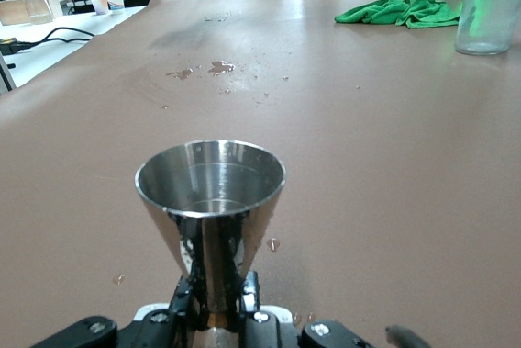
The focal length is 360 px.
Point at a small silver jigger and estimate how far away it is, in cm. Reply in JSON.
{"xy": [208, 193], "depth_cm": 13.9}
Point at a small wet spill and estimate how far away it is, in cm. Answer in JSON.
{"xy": [273, 243], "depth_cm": 24.8}
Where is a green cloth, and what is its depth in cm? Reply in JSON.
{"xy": [416, 9], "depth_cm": 73.9}
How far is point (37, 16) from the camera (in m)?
1.484
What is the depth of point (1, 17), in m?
1.553
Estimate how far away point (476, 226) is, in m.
0.240
